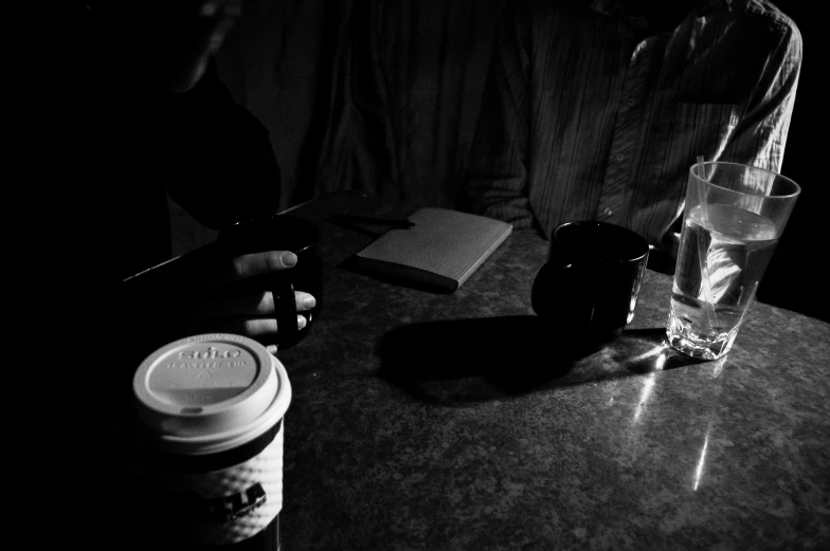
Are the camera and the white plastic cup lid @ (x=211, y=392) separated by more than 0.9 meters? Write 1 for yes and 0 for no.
0

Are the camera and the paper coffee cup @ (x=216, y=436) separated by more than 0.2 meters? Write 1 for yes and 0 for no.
1

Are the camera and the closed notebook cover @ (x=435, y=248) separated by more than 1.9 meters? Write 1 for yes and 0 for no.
0

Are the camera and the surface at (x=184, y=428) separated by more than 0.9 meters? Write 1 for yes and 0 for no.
0

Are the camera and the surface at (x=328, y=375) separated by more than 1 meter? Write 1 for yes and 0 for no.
0

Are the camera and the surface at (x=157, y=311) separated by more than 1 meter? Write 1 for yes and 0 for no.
0

